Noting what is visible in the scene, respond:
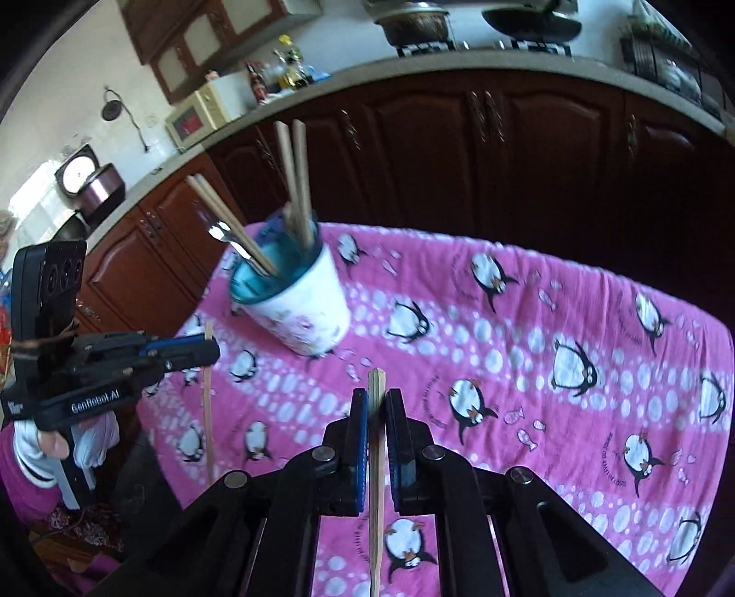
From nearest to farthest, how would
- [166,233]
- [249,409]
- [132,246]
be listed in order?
[249,409] → [132,246] → [166,233]

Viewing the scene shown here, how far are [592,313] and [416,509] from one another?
10.51 inches

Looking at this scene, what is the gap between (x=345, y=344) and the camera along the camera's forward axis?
334 mm

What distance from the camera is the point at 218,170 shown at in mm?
1070

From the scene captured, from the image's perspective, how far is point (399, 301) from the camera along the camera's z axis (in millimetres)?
341

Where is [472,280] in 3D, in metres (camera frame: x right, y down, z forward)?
(0.110, -0.050, 0.290)

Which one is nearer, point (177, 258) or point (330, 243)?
point (330, 243)

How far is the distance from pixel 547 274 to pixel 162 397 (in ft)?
1.863

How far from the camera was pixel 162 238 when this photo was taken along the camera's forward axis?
3.083 feet

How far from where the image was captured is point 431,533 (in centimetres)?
18.4

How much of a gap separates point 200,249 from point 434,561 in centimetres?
140.3

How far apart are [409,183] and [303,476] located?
94.2 centimetres

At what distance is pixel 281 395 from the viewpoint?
1.030 ft

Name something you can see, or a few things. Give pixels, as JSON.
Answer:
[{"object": "pale chopstick", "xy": [378, 482]}]

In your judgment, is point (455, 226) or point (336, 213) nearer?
point (455, 226)

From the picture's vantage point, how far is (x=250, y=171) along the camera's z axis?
1.028 metres

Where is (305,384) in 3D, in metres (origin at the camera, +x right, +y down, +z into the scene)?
(-0.074, 0.066, 0.315)

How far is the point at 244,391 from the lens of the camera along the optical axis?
0.332m
